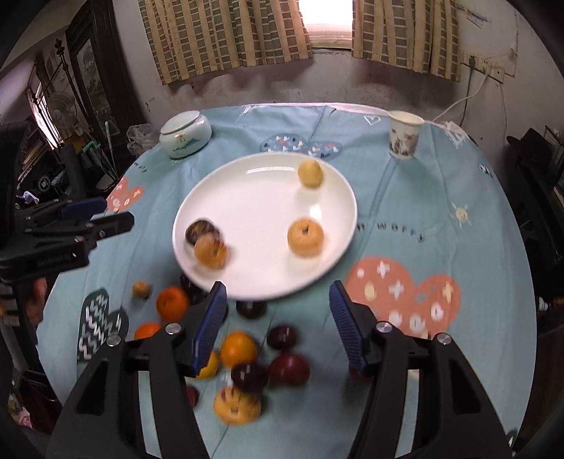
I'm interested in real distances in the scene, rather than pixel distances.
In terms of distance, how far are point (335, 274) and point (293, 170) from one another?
186 mm

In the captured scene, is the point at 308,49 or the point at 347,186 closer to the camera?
the point at 347,186

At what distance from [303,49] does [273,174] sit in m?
0.781

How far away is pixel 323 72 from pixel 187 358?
110.0 cm

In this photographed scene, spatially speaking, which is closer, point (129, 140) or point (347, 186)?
point (347, 186)

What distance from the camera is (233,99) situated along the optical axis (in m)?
1.040

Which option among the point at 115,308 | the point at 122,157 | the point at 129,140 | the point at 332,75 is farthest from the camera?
the point at 122,157

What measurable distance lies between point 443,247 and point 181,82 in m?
1.466

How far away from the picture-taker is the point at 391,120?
31.9 cm

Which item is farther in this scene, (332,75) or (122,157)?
(122,157)

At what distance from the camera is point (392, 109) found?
822mm

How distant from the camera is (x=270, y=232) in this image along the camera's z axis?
293 millimetres

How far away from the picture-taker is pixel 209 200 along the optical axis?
342 mm

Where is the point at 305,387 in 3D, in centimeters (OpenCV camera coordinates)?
(2.6, 15.7, 17.6)

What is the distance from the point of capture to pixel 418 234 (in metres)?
0.252

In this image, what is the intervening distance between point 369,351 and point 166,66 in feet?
4.739

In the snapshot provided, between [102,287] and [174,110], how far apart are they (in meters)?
1.344

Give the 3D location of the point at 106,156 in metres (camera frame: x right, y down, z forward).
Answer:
(-1.475, -0.630, 1.327)

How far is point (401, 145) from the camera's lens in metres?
0.333

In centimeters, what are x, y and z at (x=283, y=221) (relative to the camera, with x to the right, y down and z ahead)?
(0.6, -1.3, 30.1)

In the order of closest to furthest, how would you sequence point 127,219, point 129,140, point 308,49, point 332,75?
point 127,219
point 308,49
point 332,75
point 129,140

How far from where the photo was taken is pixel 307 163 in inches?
12.43

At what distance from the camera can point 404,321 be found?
0.195m
